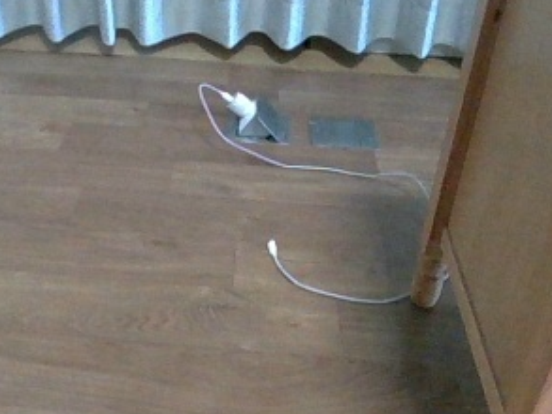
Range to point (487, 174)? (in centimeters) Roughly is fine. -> 78 cm
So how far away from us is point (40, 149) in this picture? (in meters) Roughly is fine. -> 1.30 m
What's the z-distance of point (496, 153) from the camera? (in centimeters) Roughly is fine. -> 74 cm
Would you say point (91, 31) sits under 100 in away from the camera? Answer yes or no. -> Yes
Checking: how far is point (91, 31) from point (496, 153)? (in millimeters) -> 1253 mm
